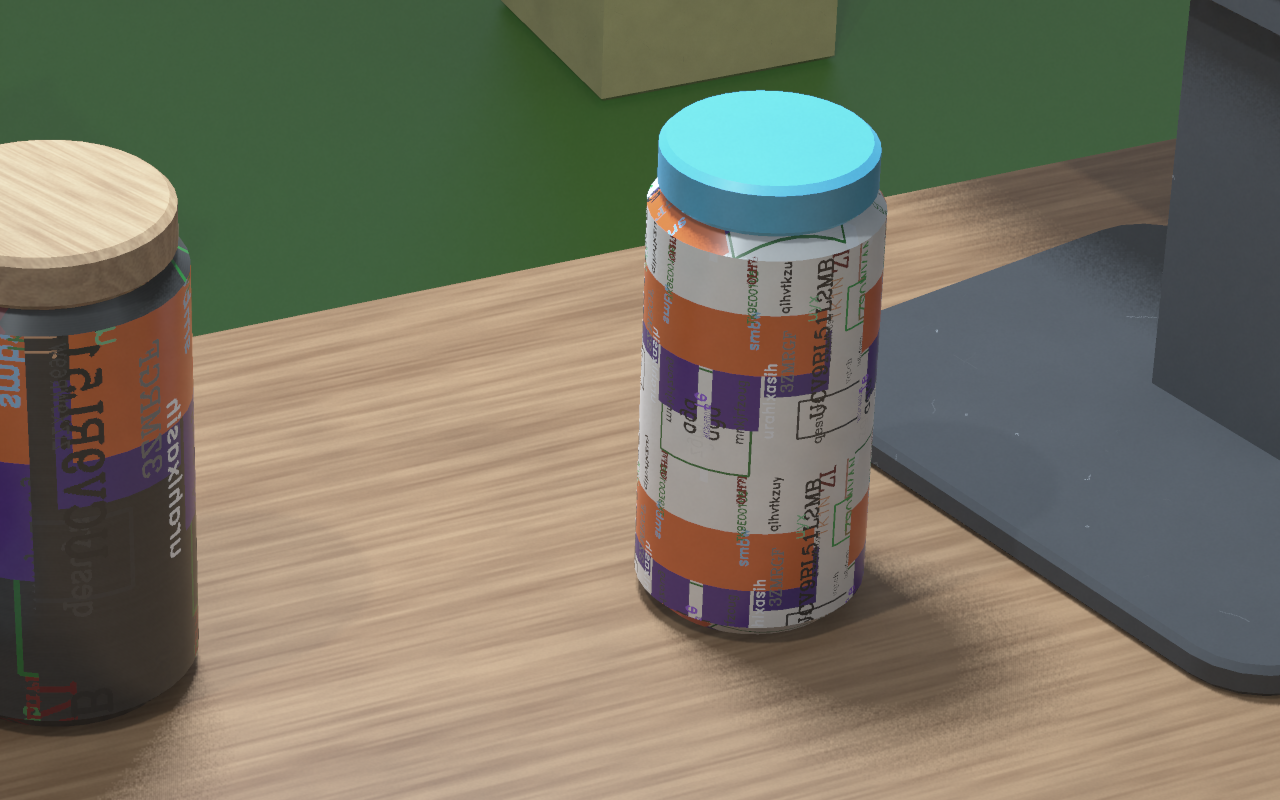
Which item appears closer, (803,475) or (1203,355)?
(803,475)

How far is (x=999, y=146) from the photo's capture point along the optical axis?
11.422 feet

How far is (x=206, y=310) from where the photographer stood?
3.226 m

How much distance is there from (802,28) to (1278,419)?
2.260 m

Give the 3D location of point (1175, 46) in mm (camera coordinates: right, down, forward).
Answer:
(426, -281, 3641)

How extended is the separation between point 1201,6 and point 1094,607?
17.6cm

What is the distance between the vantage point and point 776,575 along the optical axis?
125.2 cm

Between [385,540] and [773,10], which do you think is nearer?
[385,540]

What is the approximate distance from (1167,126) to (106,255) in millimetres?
2435

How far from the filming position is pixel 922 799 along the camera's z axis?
120.3cm

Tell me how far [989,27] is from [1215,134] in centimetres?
235.5

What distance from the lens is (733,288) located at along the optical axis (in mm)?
1207

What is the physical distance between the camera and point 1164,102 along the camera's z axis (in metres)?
3.554

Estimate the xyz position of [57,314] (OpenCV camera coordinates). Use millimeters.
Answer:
(-147, -22, 1154)

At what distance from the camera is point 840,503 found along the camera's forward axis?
1.251m

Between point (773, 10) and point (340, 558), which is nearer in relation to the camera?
point (340, 558)

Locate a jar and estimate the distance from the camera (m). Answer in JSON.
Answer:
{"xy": [759, 360], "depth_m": 1.217}

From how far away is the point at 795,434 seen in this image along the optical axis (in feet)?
4.036
